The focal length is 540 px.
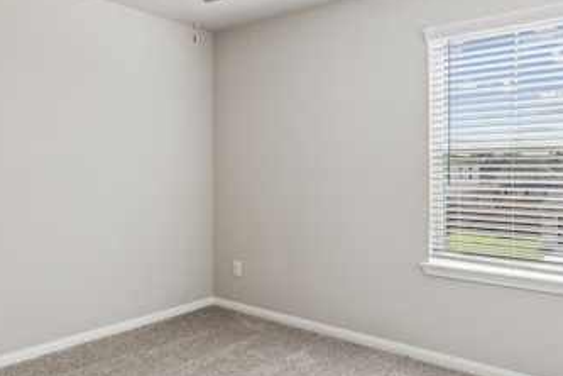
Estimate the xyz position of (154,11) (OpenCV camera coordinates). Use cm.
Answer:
(-93, -131, 386)

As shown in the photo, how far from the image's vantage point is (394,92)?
3.66 metres

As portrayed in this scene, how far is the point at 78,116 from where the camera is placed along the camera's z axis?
135 inches

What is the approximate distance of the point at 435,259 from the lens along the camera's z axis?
3.60 m

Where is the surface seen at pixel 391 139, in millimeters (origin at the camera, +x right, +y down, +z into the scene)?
(684, -318, 3690)

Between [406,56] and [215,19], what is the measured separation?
145 cm

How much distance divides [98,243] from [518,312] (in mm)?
2556

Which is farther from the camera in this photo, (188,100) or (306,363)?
(188,100)

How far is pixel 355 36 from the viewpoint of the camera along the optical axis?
378cm

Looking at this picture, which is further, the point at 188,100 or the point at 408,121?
the point at 188,100

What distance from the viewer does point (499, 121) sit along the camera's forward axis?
3.34 meters

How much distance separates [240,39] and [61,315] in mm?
2509

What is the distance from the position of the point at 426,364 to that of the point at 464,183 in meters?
1.11

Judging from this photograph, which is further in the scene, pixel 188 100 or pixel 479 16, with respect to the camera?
pixel 188 100

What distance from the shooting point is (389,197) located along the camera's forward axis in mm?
3719

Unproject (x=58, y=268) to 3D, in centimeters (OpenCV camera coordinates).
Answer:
(-145, 53, 335)

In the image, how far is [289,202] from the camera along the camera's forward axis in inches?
164

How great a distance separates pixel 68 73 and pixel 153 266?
5.19 ft

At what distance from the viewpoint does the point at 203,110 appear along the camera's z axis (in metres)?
4.46

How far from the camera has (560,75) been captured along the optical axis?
3.15m

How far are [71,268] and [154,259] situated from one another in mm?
758
